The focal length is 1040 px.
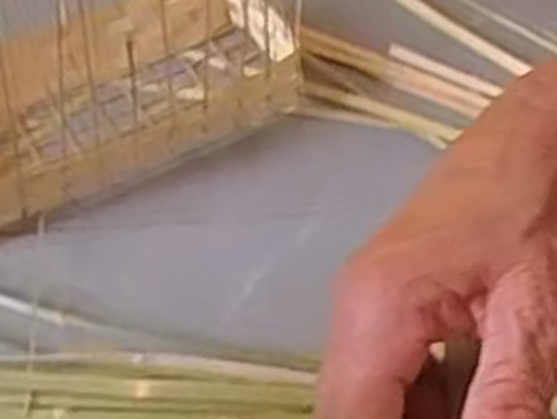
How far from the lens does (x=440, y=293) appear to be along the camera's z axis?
0.307m

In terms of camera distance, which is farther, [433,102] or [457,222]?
[433,102]

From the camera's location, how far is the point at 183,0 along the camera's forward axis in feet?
4.195

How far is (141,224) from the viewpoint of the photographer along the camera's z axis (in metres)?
1.082

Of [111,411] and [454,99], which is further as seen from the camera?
[454,99]

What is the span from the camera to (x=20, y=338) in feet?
3.225

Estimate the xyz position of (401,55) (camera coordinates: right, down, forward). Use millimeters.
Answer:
(148, -185, 1242)

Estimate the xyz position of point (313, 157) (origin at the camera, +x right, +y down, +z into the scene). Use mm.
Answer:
(39, -57, 1144)

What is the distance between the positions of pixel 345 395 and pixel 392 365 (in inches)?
0.72

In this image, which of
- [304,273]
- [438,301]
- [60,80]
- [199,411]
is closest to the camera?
[438,301]

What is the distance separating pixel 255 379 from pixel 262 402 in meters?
0.028

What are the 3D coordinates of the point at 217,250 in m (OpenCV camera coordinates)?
(-0.061, 0.041, 1.046)

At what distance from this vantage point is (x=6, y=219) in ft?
3.509

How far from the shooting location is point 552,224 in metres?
0.308

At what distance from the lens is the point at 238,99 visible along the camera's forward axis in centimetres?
115.5

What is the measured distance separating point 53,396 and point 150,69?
1.629 ft

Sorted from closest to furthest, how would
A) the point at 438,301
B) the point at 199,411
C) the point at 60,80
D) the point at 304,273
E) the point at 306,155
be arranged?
the point at 438,301 < the point at 199,411 < the point at 304,273 < the point at 306,155 < the point at 60,80

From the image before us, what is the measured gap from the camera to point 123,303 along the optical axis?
0.995 meters

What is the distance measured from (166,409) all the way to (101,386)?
2.44 inches

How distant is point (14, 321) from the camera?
3.264ft

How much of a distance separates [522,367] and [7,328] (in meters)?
0.764

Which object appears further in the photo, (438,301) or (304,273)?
(304,273)

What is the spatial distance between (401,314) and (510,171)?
0.180 ft
